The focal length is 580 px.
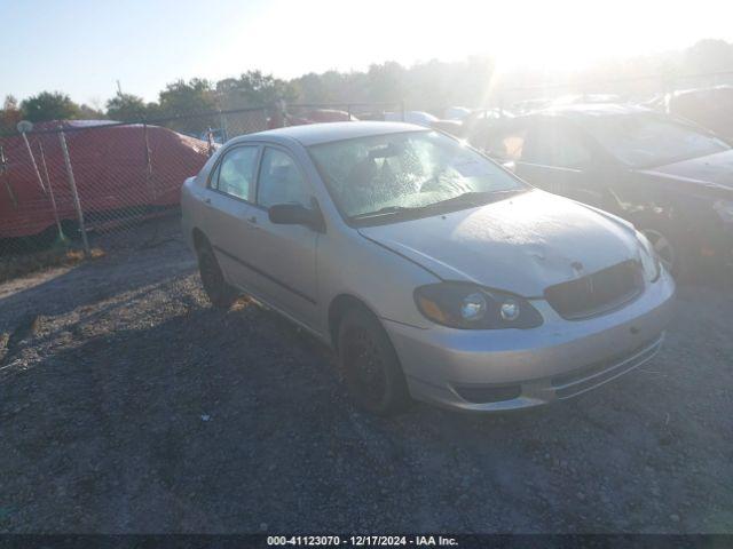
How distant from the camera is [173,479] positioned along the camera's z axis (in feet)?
10.2

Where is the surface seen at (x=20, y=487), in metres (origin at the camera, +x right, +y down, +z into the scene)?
(-1.90, 1.17, 3.16)

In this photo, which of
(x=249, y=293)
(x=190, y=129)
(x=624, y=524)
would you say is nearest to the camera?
(x=624, y=524)

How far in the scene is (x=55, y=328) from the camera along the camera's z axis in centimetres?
558

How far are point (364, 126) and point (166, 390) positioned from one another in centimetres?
246

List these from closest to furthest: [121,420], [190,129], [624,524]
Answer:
[624,524] < [121,420] < [190,129]

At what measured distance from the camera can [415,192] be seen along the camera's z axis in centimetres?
384

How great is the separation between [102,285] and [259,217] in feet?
12.0

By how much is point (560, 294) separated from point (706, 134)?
173 inches

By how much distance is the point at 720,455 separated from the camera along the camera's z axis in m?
2.88

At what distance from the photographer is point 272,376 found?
4.16 metres

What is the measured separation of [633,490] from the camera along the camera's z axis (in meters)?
2.71

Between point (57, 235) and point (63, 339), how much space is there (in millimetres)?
4508

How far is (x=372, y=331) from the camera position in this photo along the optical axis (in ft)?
10.4

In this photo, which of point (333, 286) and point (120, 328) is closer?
point (333, 286)

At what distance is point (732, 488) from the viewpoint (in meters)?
2.64

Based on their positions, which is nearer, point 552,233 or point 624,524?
point 624,524

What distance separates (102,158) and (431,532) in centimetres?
909

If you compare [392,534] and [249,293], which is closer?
[392,534]

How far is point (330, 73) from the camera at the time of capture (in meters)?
66.4

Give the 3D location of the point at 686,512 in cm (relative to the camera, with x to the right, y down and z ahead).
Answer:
(141, 105, 253)

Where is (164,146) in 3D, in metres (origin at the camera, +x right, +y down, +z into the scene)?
(-3.59, -2.27, 10.25)

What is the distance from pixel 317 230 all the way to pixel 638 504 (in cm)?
225
